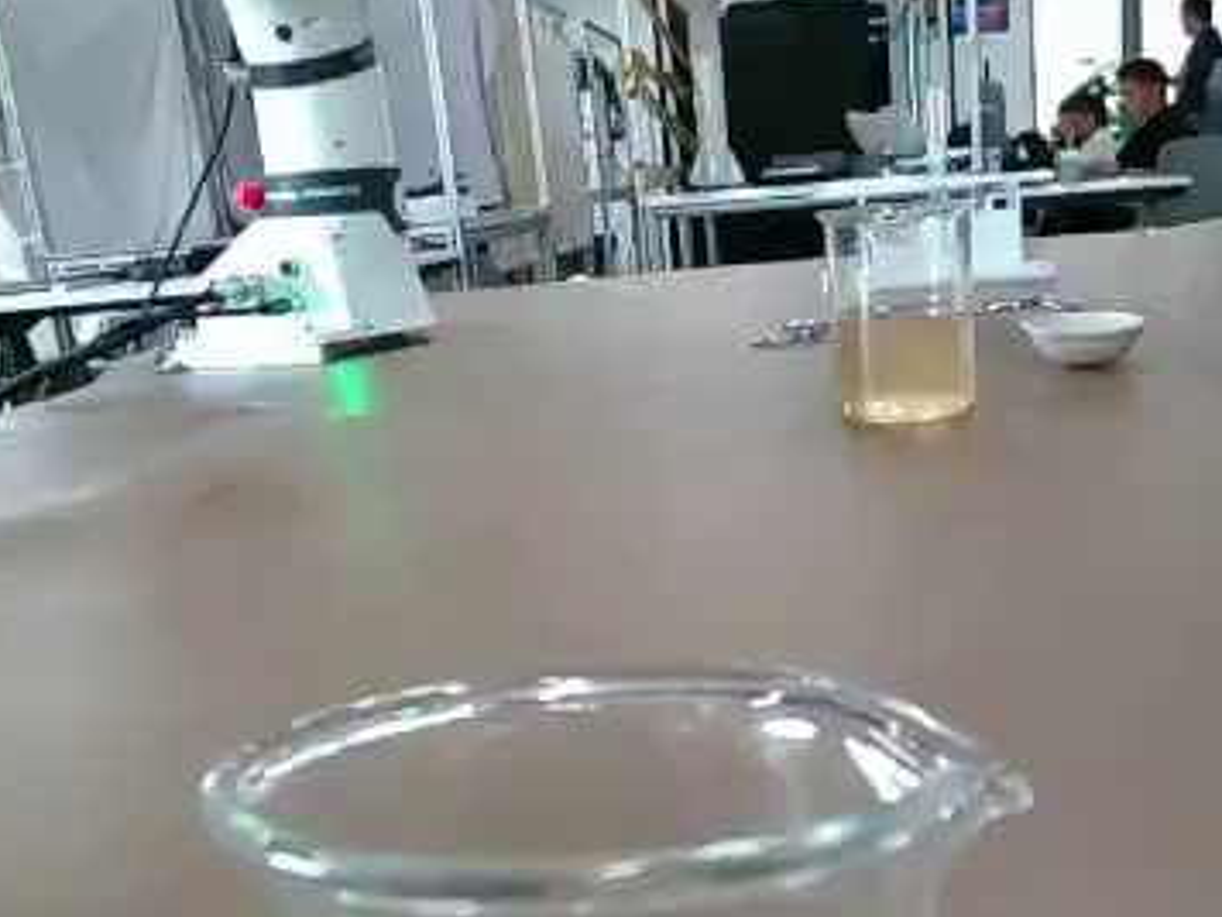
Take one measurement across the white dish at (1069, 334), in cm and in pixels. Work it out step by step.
Physical size ≈ 5.7 cm
Opposite edges: (1031, 338), (1137, 338)
Size in the image = 1137 - 1031 = 106 px
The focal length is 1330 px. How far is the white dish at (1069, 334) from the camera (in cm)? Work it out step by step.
Depth = focal length * physical size / size in the image = 1330 * 5.7 / 106 = 71.5 cm
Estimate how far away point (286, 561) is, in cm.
49.0
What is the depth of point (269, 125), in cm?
110.0
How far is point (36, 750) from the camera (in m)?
0.332
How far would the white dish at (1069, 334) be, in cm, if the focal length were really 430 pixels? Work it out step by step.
Depth = focal length * physical size / size in the image = 430 * 5.7 / 106 = 23.1 cm
